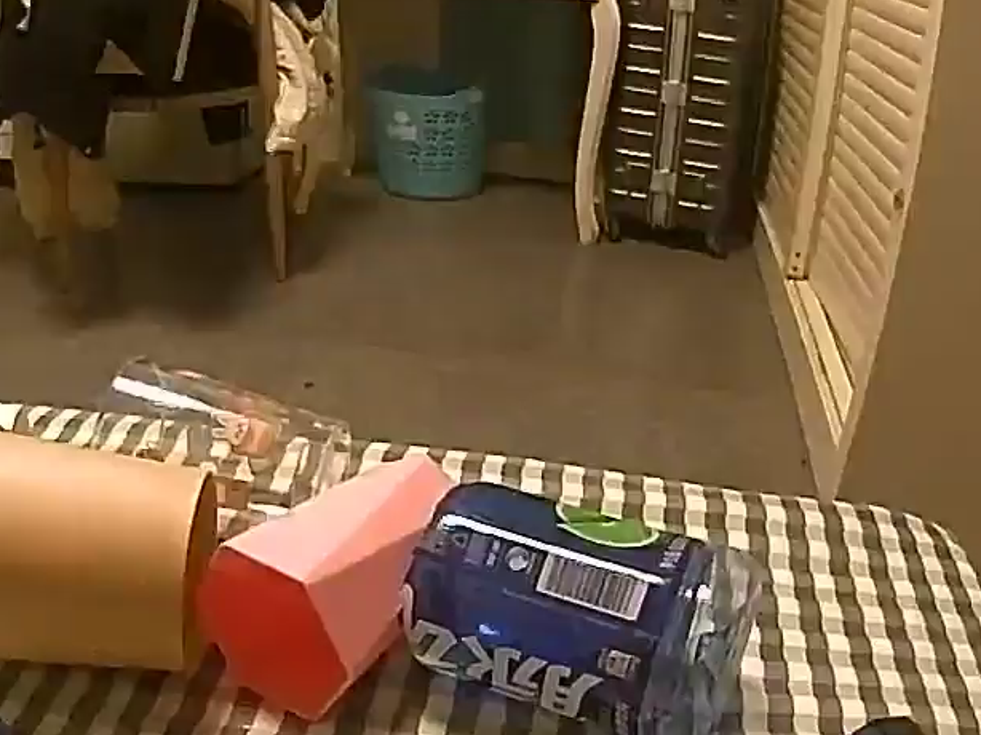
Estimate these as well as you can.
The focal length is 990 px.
If a cloth were dragged sideways across the view toward the left, which would be the final one it met, the brown paper cup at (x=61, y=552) or the blue bottle at (x=585, y=615)?
1. the blue bottle
2. the brown paper cup
=> 2.
Once the picture is given a quarter turn to the right, is the brown paper cup positioned lower or higher than the blue bottle at (x=585, y=615)?
1. higher
2. lower
=> 1.
